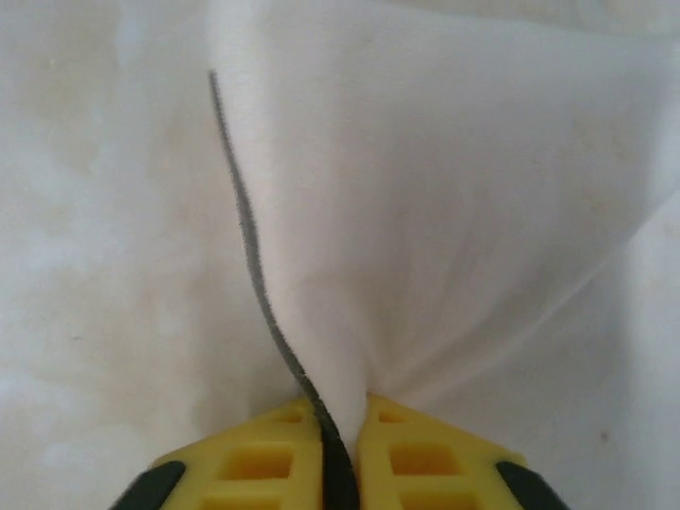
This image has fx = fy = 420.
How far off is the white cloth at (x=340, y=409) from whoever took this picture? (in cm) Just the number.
8.0
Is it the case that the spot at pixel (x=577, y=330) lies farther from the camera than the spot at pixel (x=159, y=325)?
Yes.
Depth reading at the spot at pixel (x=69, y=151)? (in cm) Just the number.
7.7
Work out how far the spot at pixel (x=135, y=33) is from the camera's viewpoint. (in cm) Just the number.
7.8
